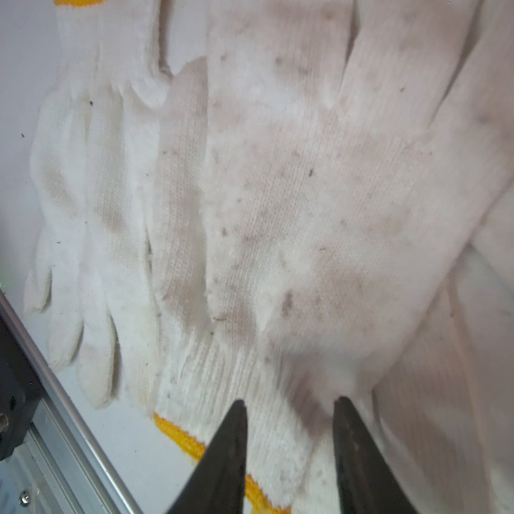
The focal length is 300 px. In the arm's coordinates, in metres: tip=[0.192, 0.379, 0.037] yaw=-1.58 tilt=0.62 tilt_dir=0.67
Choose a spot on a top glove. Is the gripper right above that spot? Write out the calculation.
Top glove: pixel (320, 183)
Spot straight below the gripper: (311, 396)
Gap right in the image ≈ 0.004 m
Gap up in the image ≈ 0.070 m
Image right, in the arm's axes = (cos(yaw), sin(yaw)) = (cos(-1.58), sin(-1.58)) = (-0.009, -1.000)
Image up, in the arm's axes = (-sin(yaw), cos(yaw)) = (1.000, -0.009)
Move = gap right × image right + gap up × image up = 0.004 × (-0.009, -1.000) + 0.070 × (1.000, -0.009) = (0.070, -0.005) m
New position = tip + move = (0.192, 0.379) + (0.070, -0.005) = (0.262, 0.374) m
Distance to move = √(0.070² + (-0.005)²) = 0.070 m
Lined up (within 0.02 m)? 0.070 ≥ 0.02, so no
